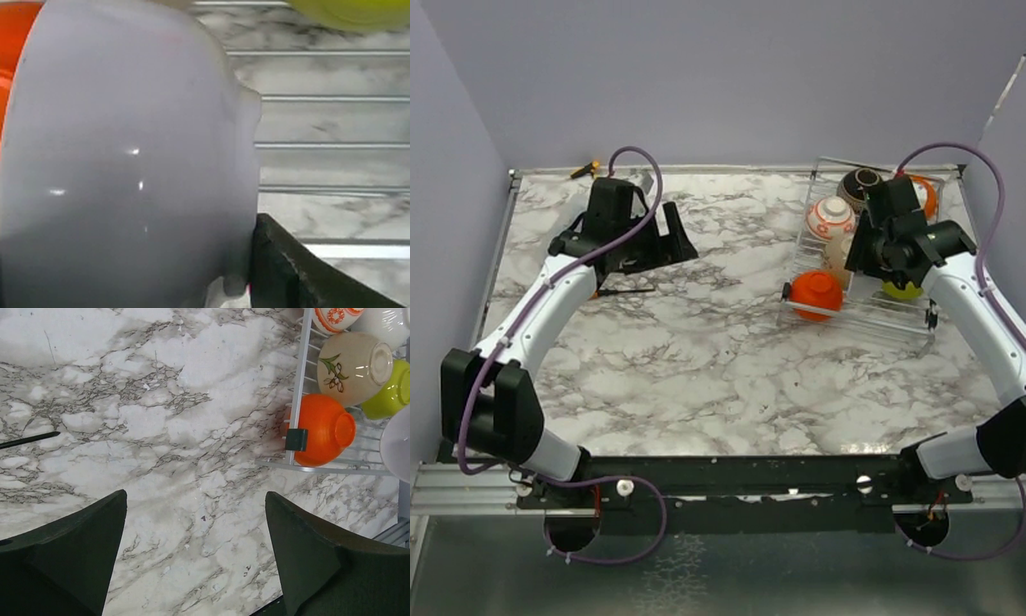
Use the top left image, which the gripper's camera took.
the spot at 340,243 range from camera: 10 inches
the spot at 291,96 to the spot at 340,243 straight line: 4 inches
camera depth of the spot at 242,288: 5 inches
